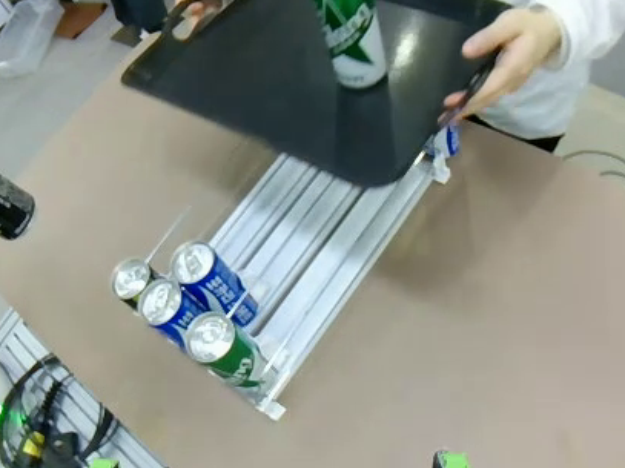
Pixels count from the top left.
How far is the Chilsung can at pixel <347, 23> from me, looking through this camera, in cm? 53 cm
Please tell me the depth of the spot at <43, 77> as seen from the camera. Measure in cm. 289 cm
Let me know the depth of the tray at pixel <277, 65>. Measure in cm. 66 cm
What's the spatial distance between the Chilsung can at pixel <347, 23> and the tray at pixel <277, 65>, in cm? 16 cm
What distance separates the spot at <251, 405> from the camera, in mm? 625 mm
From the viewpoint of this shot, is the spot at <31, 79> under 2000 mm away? no
